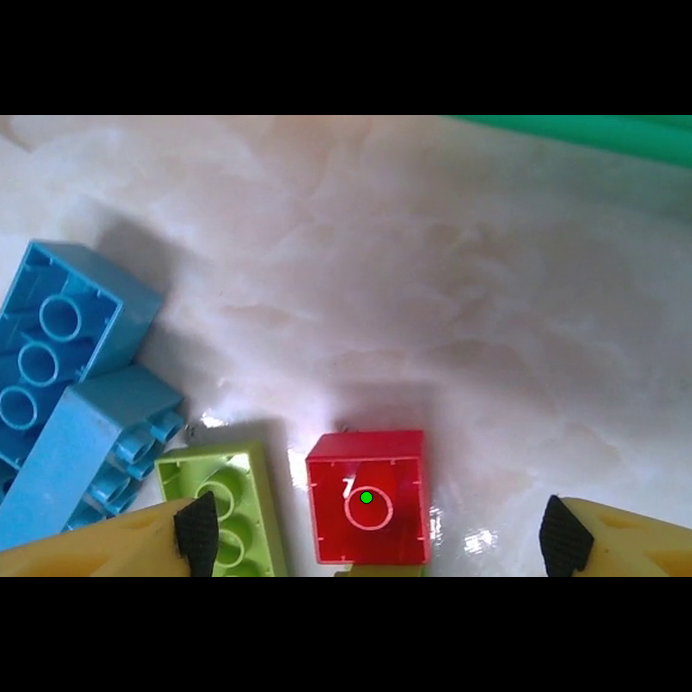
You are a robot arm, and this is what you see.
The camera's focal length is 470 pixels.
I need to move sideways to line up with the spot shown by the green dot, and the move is 0.003 meters to the left.
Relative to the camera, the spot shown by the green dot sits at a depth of 0.131 meters.
